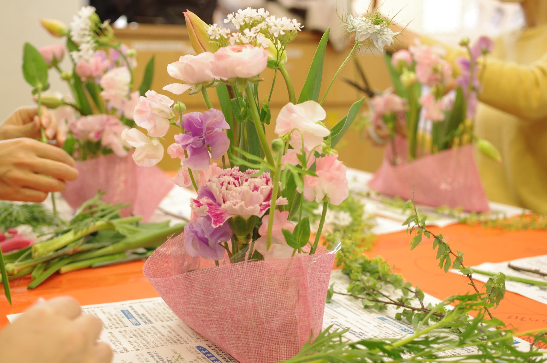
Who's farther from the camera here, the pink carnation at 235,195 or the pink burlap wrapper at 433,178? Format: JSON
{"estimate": "pink burlap wrapper"}
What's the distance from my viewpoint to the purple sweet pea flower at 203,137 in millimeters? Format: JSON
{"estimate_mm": 546}
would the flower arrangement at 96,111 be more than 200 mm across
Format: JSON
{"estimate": false}
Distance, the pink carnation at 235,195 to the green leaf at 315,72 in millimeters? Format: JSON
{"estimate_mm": 136}
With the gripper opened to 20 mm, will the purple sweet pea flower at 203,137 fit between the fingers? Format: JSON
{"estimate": false}
